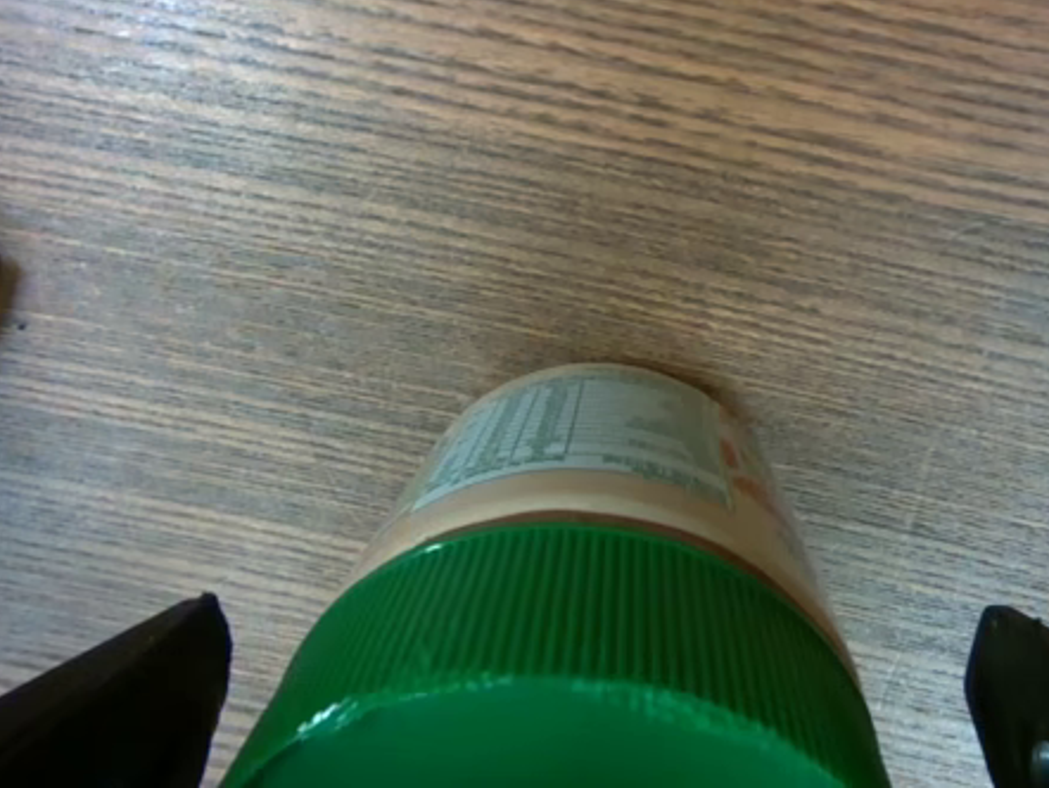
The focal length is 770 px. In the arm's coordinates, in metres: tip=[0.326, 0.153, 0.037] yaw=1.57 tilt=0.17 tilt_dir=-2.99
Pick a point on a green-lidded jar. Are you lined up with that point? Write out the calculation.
Green-lidded jar: pixel (587, 611)
Spot straight below the gripper: (605, 477)
Error right in the image ≈ 0.000 m
Error up in the image ≈ 0.021 m (measured parallel to the ground, though from here the point appears below the landing spot)
Image right, in the arm's axes = (cos(yaw), sin(yaw)) = (cos(1.57), sin(1.57)) = (0.001, 1.000)
Image up, in the arm's axes = (-sin(yaw), cos(yaw)) = (-1.000, 0.001)
Move = error right × image right + error up × image up = 0.000 × (0.001, 1.000) + 0.021 × (-1.000, 0.001) = (-0.021, 0.000) m
New position = tip + move = (0.326, 0.153) + (-0.021, 0.000) = (0.305, 0.153) m
Length of the move = √((-0.021)² + 0.000²) = 0.021 m
Lined up (within 0.02 m)? 0.021 ≥ 0.02, so no
